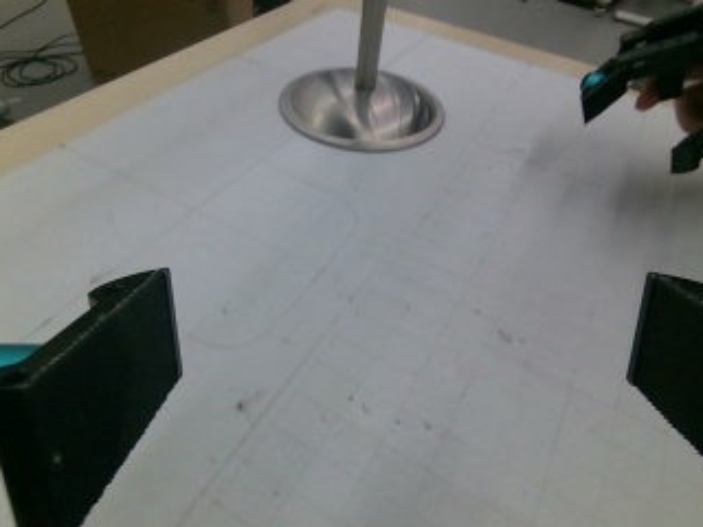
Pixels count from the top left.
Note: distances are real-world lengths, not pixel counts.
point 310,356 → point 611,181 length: 298 mm
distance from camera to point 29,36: 2051 mm
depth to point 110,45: 1648 mm
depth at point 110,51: 1666 mm
